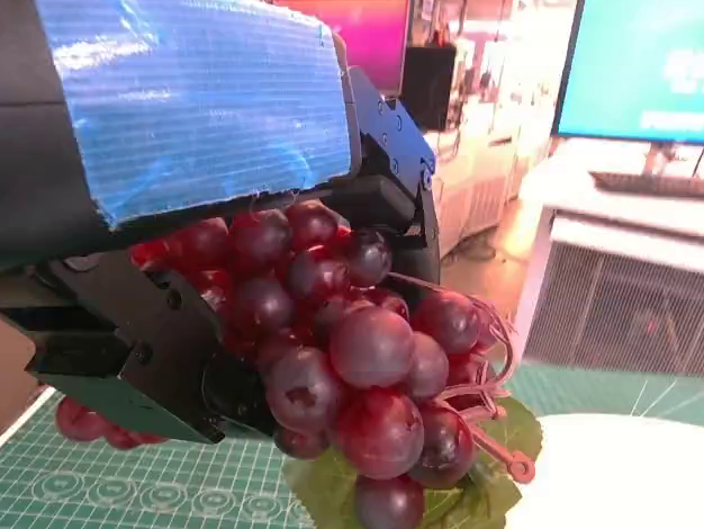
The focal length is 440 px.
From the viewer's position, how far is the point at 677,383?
16.67 inches

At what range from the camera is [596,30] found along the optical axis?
41.18 inches

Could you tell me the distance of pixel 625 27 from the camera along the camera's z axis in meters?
1.022

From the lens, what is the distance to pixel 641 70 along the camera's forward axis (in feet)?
3.415

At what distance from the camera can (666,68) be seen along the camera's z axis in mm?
1022

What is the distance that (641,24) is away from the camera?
1010mm
